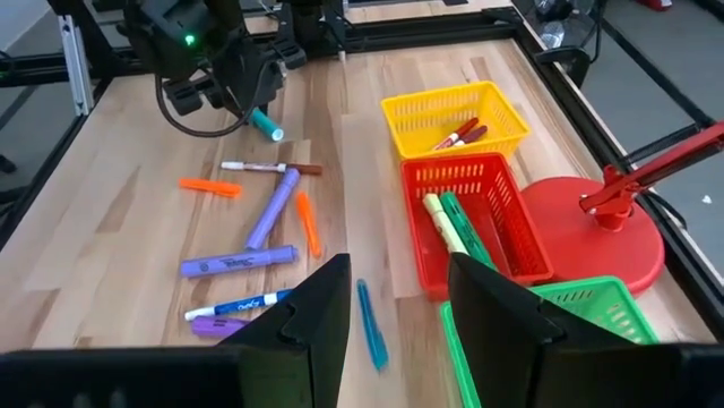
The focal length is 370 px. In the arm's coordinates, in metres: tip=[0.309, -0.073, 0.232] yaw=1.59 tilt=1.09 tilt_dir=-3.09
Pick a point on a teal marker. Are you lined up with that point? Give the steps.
Teal marker: pixel (450, 204)
Where the gripper would land, going straight down: below the picture
Offset right in the picture ≈ 0.064 m
Offset up in the picture ≈ 0.210 m
Picture right, in the arm's axes = (cos(yaw), sin(yaw)) = (cos(1.59), sin(1.59)) = (-0.019, 1.000)
Picture up, in the arm's axes = (-sin(yaw), cos(yaw)) = (-1.000, -0.019)
Move = offset right × picture right + offset up × picture up = 0.064 × (-0.019, 1.000) + 0.210 × (-1.000, -0.019) = (-0.211, 0.060) m
Goal = tip + move = (0.309, -0.073) + (-0.211, 0.060) = (0.098, -0.013) m
Distance to move = √((-0.211)² + 0.060²) = 0.219 m
Lined up (within 0.02 m)? 0.219 ≥ 0.02, so no
